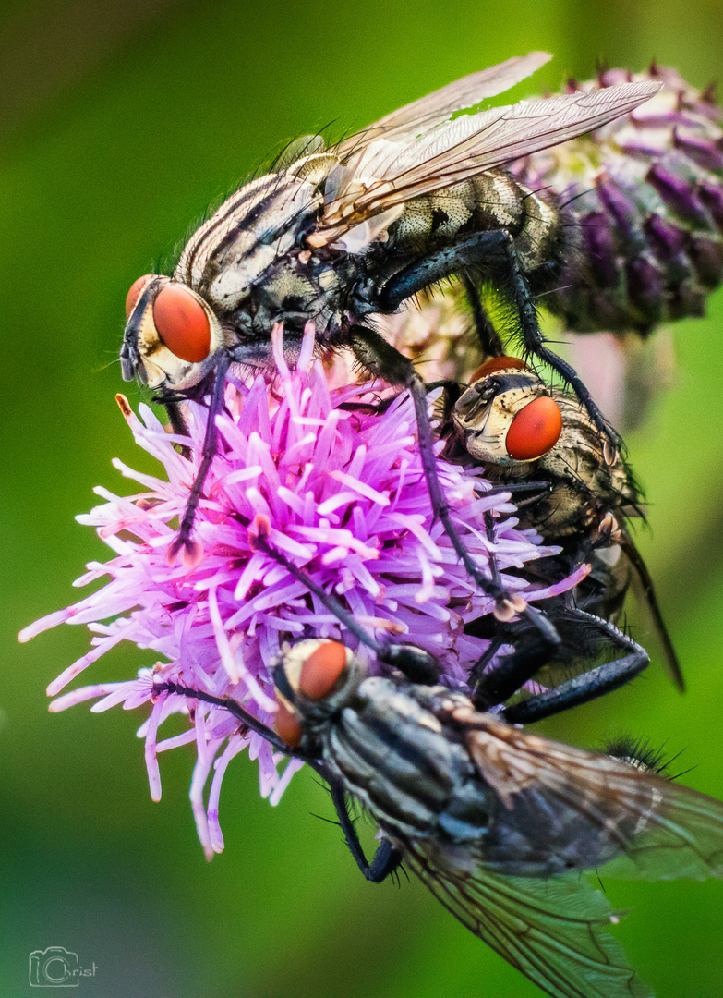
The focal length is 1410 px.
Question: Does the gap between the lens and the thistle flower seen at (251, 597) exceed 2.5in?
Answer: No

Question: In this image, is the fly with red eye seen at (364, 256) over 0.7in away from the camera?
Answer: Yes

